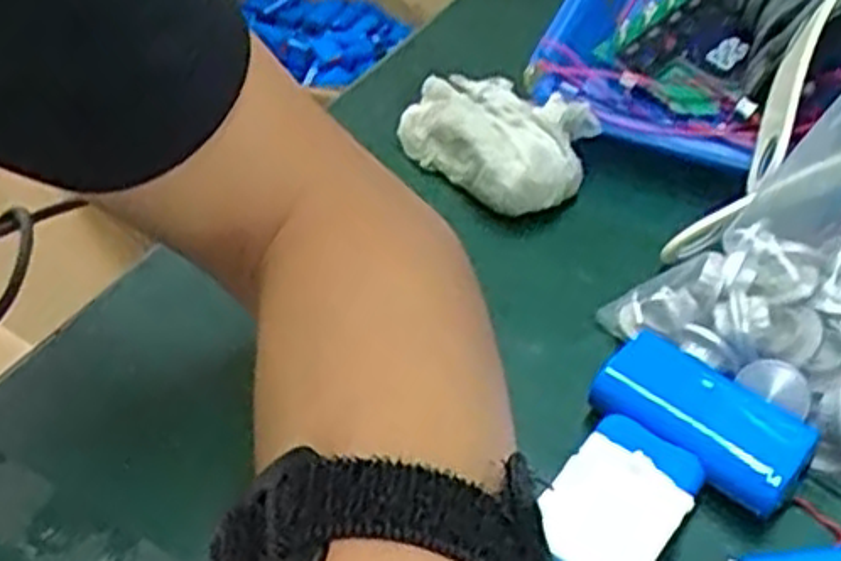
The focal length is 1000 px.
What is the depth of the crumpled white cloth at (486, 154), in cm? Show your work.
Endpoints: (401, 113), (583, 177)
Real span: about 8.2 cm
Span in pixels = sqrt((583 - 401)^2 + (177 - 113)^2) = 193 px
Depth = focal length * real span / span in pixels = 1000 * 8.2 / 193 = 42.5 cm
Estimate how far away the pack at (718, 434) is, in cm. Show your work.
Endpoints: (606, 361), (798, 483)
Real span: about 7.4 cm
Span in pixels = sqrt((798 - 606)^2 + (483 - 361)^2) = 227 px
Depth = focal length * real span / span in pixels = 1000 * 7.4 / 227 = 32.6 cm
